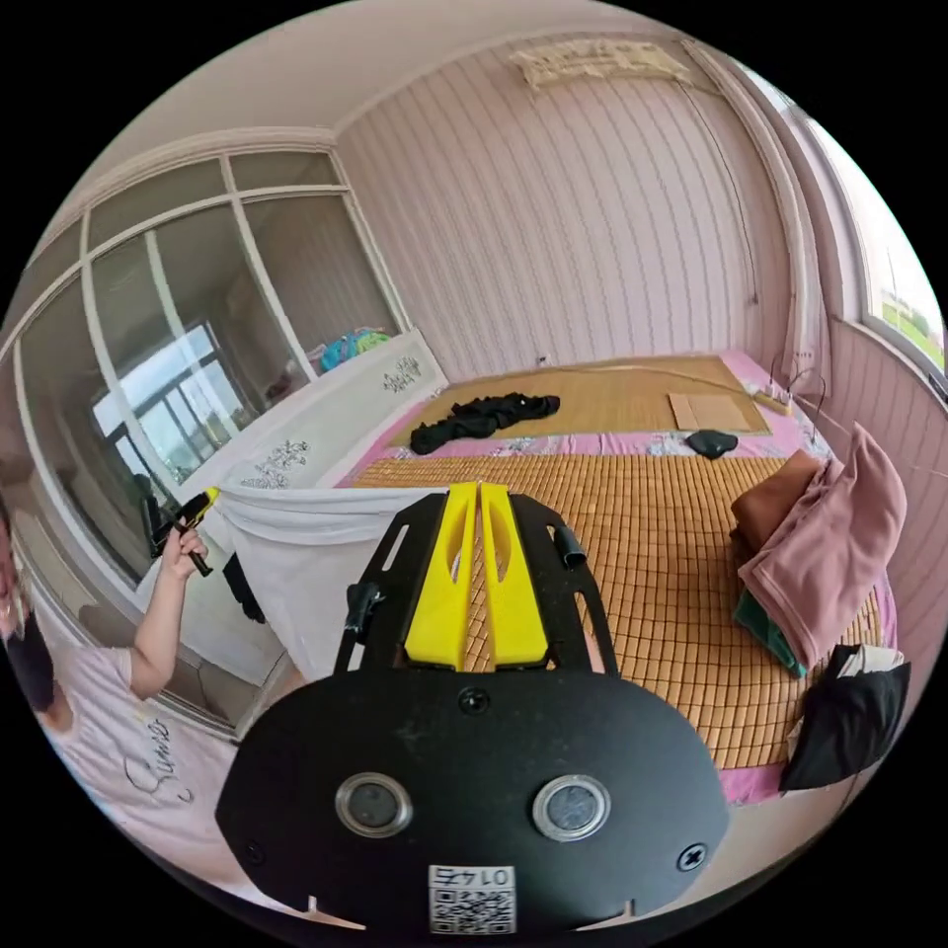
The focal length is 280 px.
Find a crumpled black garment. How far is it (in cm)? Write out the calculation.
Pixel: (482, 415)
Edges: (410, 438), (556, 396)
Apparent size = √((556 − 410)² + (438 − 396)²) = 152 px
Actual size ≈ 74.8 cm
Distance = focal length × actual size ÷ apparent size = 280 × 74.8 ÷ 152 = 137.8 cm
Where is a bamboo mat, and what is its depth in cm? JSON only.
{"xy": [642, 553], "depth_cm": 55.6}
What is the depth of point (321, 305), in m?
1.858
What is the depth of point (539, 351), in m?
1.676
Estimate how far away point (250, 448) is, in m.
1.008
